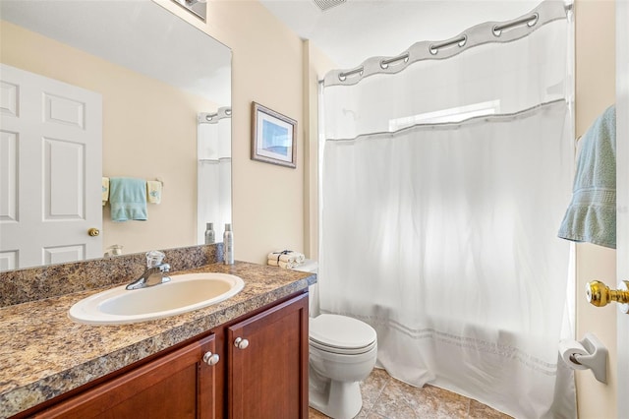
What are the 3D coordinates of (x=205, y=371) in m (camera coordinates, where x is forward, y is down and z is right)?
(0.76, 0.44, -0.30)

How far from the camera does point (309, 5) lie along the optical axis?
69.9 inches

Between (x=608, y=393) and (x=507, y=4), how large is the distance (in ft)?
6.63

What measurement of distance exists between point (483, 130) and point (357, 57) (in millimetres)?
1237

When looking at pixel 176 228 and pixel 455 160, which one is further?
pixel 455 160

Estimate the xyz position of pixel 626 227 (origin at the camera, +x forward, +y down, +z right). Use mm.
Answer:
(520, 34, 587)

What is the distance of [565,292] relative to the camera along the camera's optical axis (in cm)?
144

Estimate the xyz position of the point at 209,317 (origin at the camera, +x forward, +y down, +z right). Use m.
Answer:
(0.76, 0.30, -0.29)

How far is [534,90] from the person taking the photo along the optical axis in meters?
1.50

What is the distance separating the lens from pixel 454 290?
68.1 inches

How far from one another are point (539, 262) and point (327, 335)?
122 centimetres

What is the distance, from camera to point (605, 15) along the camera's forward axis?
1104mm

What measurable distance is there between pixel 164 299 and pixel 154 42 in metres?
1.11

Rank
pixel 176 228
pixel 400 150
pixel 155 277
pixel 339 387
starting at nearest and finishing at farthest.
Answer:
pixel 155 277, pixel 176 228, pixel 339 387, pixel 400 150

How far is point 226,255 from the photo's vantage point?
141 centimetres

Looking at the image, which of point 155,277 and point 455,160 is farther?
point 455,160

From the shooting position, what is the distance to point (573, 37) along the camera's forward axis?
1.43m

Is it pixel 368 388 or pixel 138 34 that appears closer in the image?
pixel 138 34

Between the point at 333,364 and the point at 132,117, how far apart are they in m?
1.50

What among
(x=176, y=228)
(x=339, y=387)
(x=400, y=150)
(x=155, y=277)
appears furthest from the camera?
(x=400, y=150)

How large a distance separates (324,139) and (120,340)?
1.91 m

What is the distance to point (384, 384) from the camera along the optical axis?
181cm

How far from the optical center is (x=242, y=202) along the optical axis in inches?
65.1
